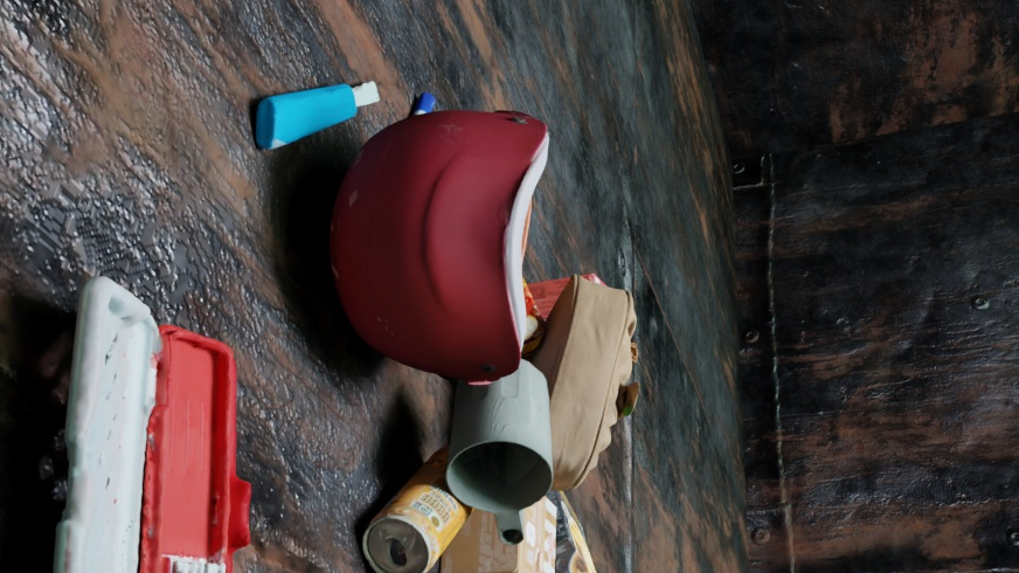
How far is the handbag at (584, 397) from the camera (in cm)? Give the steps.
Edge pixels: (578, 274), (578, 487)
Actual size ≈ 20.4 cm
Size in pixels = 487 - 274 = 213 px
Focal length ≈ 1070 px
Distance = focal length * actual size / size in pixels = 1070 * 20.4 / 213 = 102.5 cm
